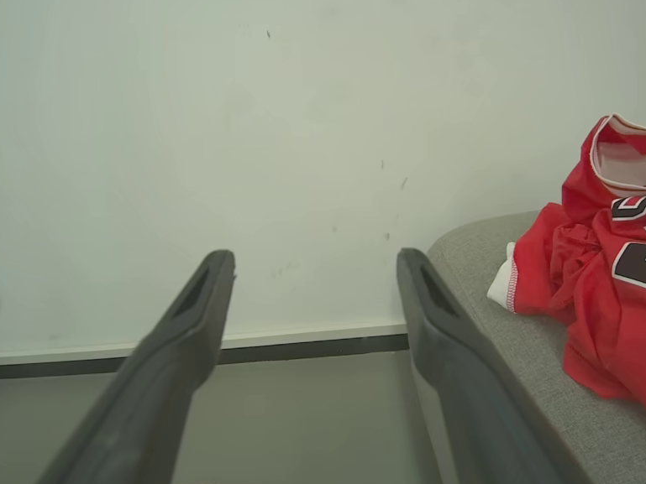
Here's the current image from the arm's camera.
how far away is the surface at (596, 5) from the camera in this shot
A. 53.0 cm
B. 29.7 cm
A
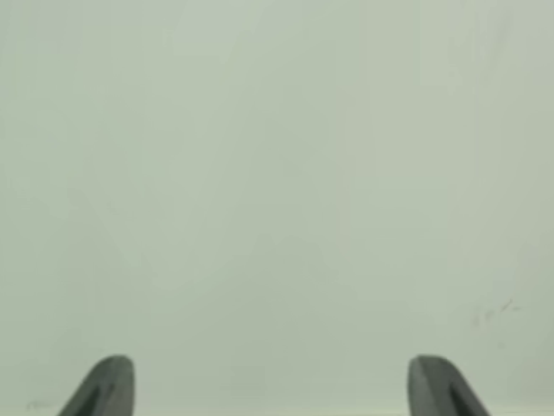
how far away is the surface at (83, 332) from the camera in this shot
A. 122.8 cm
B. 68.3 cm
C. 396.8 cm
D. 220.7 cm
B
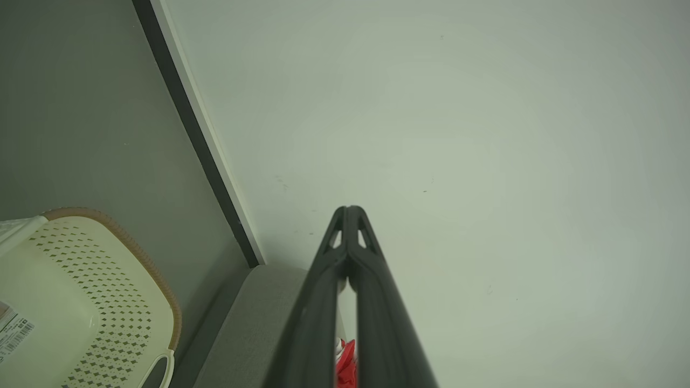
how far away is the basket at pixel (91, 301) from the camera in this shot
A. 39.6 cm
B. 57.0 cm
A
